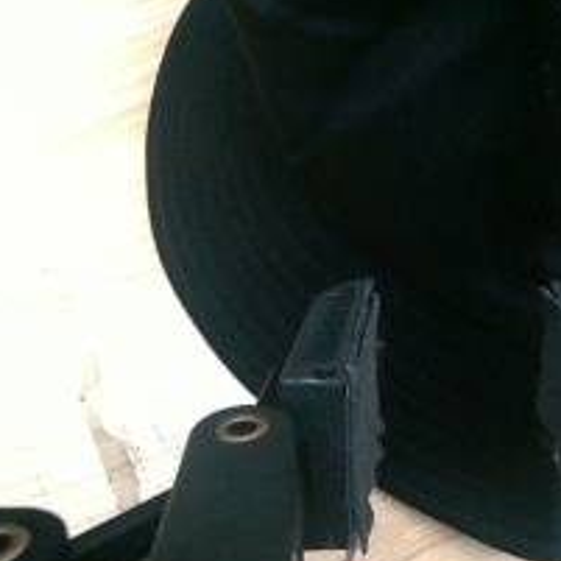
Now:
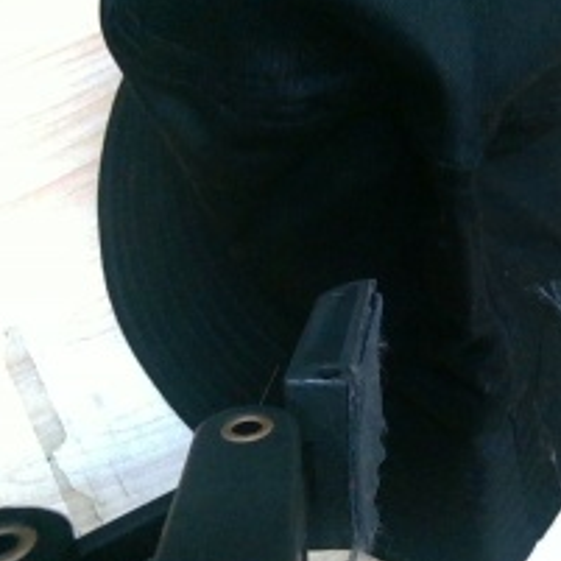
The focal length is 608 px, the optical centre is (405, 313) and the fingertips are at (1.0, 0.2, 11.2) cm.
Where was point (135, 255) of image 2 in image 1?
[183, 186]
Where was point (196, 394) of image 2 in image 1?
[240, 335]
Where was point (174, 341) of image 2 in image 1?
[220, 279]
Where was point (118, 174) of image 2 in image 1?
[174, 83]
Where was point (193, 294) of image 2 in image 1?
[243, 231]
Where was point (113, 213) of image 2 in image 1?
[163, 134]
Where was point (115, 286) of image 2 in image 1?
[160, 223]
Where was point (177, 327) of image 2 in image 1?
[223, 266]
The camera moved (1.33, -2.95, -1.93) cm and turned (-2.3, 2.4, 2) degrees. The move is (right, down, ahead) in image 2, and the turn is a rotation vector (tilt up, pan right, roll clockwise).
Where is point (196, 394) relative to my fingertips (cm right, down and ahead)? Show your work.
Same point in image 1: (240, 335)
Lens distortion: small
Corrected for the turn = (240, 335) rotated by (2.3, -2.4, -2) degrees = (213, 317)
Disparity in y = 317 - 394 = -77 px
Pixels from centre = 317 - 313 = 4 px
Depth = (focal length × move down - pixels from centre × move ahead) / disparity = (608 × (-2.95) - 4 × (-1.93)) / (-77) = (-1793.6 - (-7.72)) / (-77) = -1785.88 / (-77) = 23.2 cm
Right of the camera = (x - centre x) × depth / focal length = (196 - 405) × 23.2 / 608 = -8.0 cm
Down from the camera = (y - centre y) × depth / focal length = (394 - 313) × 23.2 / 608 = 3.1 cm
From the fingertips = (right, down, depth) - fingertips = (-8.0, 3.1, 23.2) - (1.0, 0.2, 11.2) = (-9.0, 2.9, 12.0) cm
Between the fingers? no
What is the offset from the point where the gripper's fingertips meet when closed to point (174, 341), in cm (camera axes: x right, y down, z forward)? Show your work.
Same point in image 1: (220, 279)
Lens distortion: small
Corrected for the turn = (220, 279) rotated by (2.3, -2.4, -2) degrees = (190, 261)
Disparity in y = 261 - 341 = -80 px
Pixels from centre = 261 - 313 = -52 px
Depth = (focal length × move down - pixels from centre × move ahead) / disparity = (608 × (-2.95) - (-52) × (-1.93)) / (-80) = (-1793.6 - 100.36) / (-80) = -1893.96 / (-80) = 23.7 cm
Right of the camera = (x - centre x) × depth / focal length = (174 - 405) × 23.7 / 608 = -9.0 cm
Down from the camera = (y - centre y) × depth / focal length = (341 - 313) × 23.7 / 608 = 1.1 cm
From the fingertips = (right, down, depth) - fingertips = (-9.0, 1.1, 23.7) - (1.0, 0.2, 11.2) = (-10.0, 0.9, 12.5) cm
Between the fingers? no
